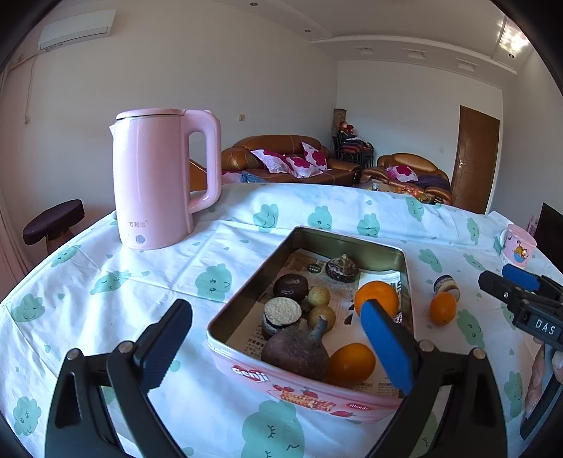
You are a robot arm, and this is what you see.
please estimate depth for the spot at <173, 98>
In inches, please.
64.8
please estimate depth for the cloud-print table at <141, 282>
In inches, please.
9.1
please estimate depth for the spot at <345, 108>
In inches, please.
145.5
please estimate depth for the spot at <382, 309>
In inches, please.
3.7
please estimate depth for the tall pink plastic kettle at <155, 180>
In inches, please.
10.7
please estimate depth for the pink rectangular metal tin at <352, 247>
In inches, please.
10.6
